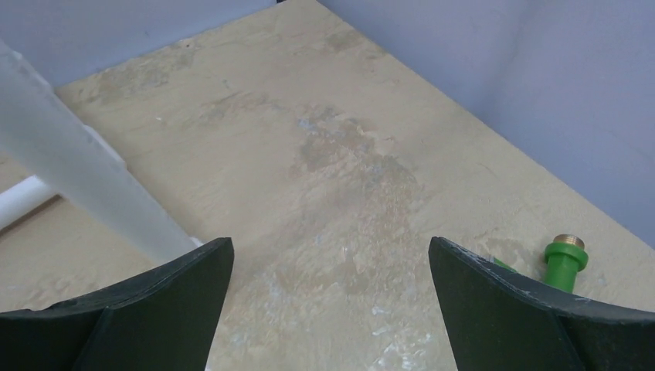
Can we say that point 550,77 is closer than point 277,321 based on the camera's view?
No

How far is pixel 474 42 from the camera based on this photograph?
342 mm

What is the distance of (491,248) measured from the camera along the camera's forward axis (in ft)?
0.898

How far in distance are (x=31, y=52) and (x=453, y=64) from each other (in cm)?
51.9

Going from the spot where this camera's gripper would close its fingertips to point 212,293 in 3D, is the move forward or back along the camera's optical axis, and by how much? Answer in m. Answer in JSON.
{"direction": "back", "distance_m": 0.028}

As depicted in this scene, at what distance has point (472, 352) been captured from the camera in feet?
0.327

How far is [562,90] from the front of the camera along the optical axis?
288 mm

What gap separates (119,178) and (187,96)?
0.291 meters

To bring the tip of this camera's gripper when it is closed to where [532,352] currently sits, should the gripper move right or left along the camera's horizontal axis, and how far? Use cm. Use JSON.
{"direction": "right", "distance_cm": 4.4}

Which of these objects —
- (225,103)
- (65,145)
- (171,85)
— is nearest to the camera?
(65,145)

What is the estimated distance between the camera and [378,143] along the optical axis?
345 millimetres

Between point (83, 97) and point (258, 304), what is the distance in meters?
0.363

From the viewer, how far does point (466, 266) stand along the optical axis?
0.350ft

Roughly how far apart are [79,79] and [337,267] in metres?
0.452

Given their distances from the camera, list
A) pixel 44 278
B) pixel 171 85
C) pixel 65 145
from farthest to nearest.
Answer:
pixel 171 85, pixel 44 278, pixel 65 145

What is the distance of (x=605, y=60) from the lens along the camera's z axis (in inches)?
9.88

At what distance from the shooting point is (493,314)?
8.7cm

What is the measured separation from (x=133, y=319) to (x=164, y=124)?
13.97 inches

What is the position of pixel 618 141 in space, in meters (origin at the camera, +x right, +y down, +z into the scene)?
(0.232, -0.039, 0.270)

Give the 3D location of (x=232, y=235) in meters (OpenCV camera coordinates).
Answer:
(-0.089, 0.040, 0.294)

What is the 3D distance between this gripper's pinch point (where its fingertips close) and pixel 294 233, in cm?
14.7

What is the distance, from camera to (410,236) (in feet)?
0.930

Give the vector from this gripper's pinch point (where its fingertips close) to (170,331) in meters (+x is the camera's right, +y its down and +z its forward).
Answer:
(-0.043, 0.012, -0.058)

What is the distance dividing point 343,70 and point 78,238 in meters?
0.330

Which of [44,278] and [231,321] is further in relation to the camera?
[44,278]

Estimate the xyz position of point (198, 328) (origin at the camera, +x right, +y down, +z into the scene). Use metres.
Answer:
(-0.044, 0.045, 0.109)

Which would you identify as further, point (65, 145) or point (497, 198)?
point (497, 198)
